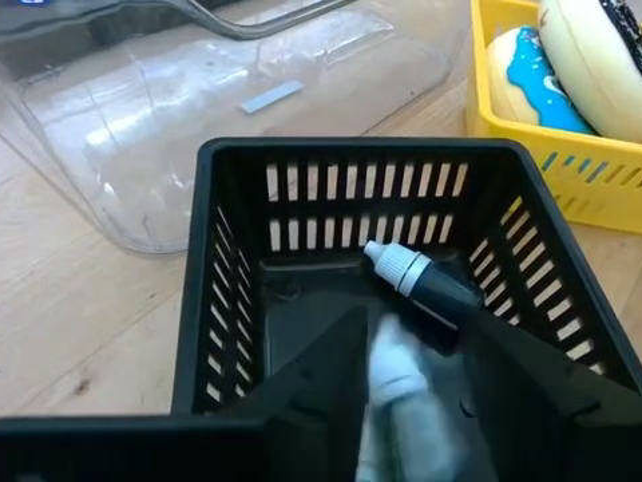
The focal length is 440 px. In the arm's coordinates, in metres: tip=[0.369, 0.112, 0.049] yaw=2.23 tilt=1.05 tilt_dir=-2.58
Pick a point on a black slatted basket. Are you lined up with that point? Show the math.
Black slatted basket: at (238, 241)
Spot straight below the gripper: (385, 381)
Offset right in the image ≈ -0.053 m
Offset up in the image ≈ 0.040 m
Image right, in the arm's axes = (cos(yaw), sin(yaw)) = (cos(2.23), sin(2.23)) = (-0.612, 0.790)
Image up, in the arm's axes = (-sin(yaw), cos(yaw)) = (-0.790, -0.612)
Move = offset right × image right + offset up × image up = -0.053 × (-0.612, 0.790) + 0.040 × (-0.790, -0.612) = (0.001, -0.066) m
New position = tip + move = (0.369, 0.112) + (0.001, -0.066) = (0.370, 0.046) m
Distance to move = √(0.001² + (-0.066)²) = 0.066 m
Lined up (within 0.02 m)? 0.066 ≥ 0.02, so no
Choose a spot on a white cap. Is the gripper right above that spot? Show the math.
White cap: at (397, 265)
Spot straight below the gripper: (385, 381)
Offset right in the image ≈ 0.004 m
Offset up in the image ≈ 0.043 m
Image right, in the arm's axes = (cos(yaw), sin(yaw)) = (cos(2.23), sin(2.23)) = (-0.612, 0.790)
Image up, in the arm's axes = (-sin(yaw), cos(yaw)) = (-0.790, -0.612)
Move = offset right × image right + offset up × image up = 0.004 × (-0.612, 0.790) + 0.043 × (-0.790, -0.612) = (-0.036, -0.023) m
New position = tip + move = (0.369, 0.112) + (-0.036, -0.023) = (0.333, 0.089) m
Distance to move = √((-0.036)² + (-0.023)²) = 0.043 m
Lined up (within 0.02 m)? 0.043 ≥ 0.02, so no
